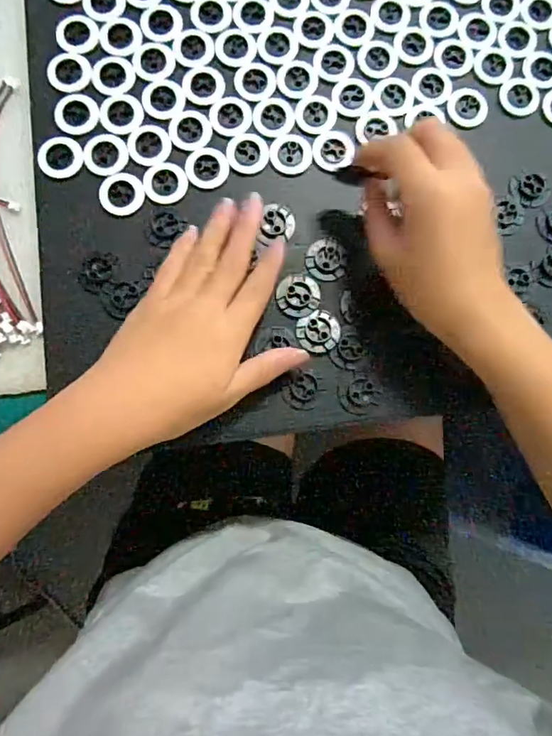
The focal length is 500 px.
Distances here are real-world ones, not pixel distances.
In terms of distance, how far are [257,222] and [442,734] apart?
28.1 cm

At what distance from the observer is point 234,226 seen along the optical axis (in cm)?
30.1

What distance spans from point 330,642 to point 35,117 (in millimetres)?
376

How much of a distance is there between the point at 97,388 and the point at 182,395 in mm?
44

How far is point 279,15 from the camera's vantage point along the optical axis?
13.40 inches

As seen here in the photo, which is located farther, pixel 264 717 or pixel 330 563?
pixel 330 563

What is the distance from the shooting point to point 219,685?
255mm

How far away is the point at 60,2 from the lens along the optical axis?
33.5cm

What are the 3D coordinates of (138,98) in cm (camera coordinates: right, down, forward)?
(-9.2, -18.0, 32.9)

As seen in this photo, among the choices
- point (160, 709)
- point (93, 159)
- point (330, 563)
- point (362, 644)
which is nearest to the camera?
point (160, 709)

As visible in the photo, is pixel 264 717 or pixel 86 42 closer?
pixel 264 717

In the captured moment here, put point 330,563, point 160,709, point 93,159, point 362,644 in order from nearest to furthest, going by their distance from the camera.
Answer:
1. point 160,709
2. point 362,644
3. point 93,159
4. point 330,563

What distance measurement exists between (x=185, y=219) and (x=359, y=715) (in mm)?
291

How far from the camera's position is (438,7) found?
347 mm

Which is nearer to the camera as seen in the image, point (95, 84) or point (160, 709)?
point (160, 709)

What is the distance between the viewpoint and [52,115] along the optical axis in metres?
0.33

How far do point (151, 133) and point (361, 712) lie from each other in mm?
353

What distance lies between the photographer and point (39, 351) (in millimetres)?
313

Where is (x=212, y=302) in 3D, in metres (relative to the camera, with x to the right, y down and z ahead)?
(-0.037, -0.038, 0.287)

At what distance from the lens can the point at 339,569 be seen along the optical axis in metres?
0.39

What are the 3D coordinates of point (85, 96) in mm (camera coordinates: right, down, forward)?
(-126, -181, 329)

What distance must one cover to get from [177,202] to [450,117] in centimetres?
19.7

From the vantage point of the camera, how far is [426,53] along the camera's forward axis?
34.4cm
